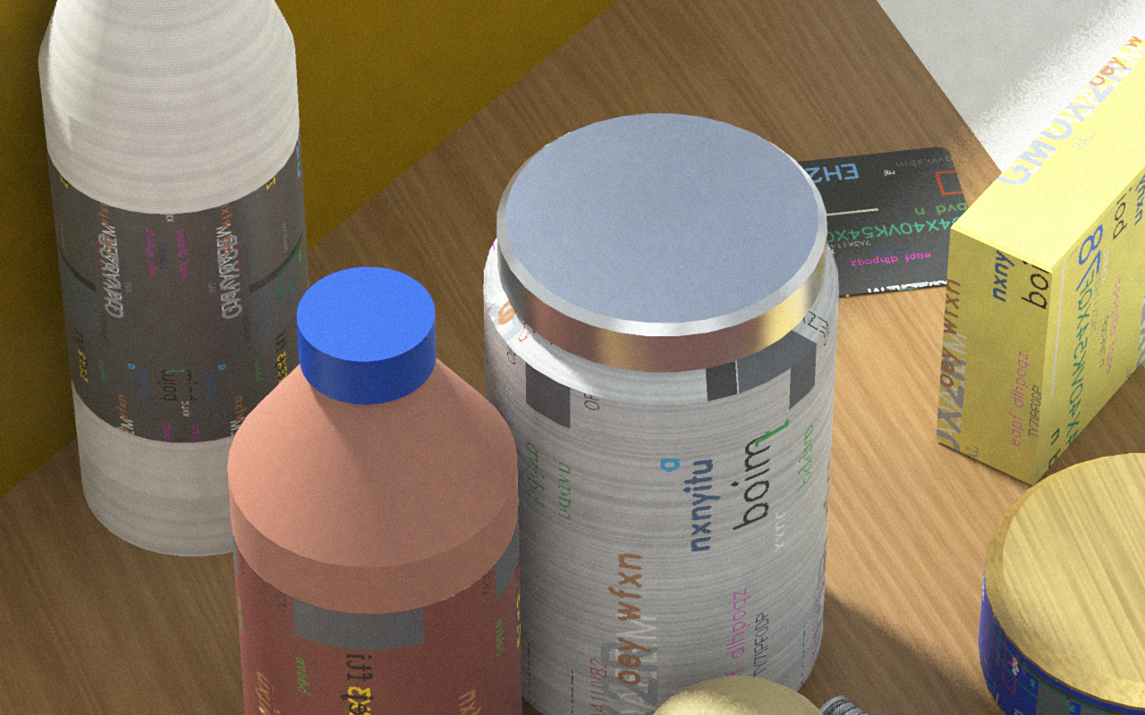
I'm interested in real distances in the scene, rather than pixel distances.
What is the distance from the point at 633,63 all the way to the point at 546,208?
0.26 m

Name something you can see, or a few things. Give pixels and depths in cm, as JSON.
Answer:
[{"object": "box", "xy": [1050, 282], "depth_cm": 116.9}]

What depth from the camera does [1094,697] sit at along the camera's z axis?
1.12 m

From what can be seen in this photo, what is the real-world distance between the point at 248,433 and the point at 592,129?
10.8 cm

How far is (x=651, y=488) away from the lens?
108.6 cm

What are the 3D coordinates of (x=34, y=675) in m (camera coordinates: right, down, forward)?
(-0.131, 0.077, 1.173)

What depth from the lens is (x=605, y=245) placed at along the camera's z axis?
1.08 meters

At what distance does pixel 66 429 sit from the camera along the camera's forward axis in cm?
122.7

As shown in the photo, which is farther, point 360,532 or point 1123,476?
point 1123,476

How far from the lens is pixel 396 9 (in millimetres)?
1265

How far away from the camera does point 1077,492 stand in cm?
116.8

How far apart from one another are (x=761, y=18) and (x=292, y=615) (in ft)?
1.11

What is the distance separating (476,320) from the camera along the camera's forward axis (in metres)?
1.26

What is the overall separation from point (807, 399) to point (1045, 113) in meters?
0.26

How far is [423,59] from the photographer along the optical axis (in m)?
1.29

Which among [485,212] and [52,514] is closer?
[52,514]

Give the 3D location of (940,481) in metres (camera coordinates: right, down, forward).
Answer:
(0.093, 0.031, 1.220)
